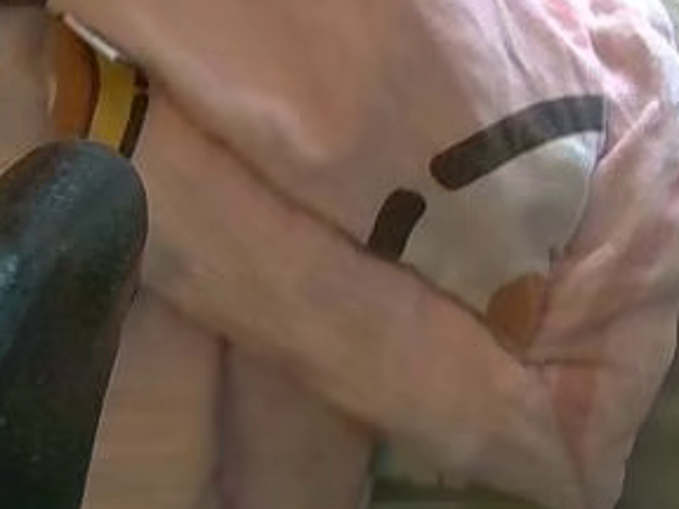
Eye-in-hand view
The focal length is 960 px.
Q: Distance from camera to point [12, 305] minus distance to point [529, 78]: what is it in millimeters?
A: -168mm
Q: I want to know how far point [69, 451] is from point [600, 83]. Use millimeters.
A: 203mm
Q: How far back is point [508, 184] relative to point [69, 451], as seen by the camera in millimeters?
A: 158mm
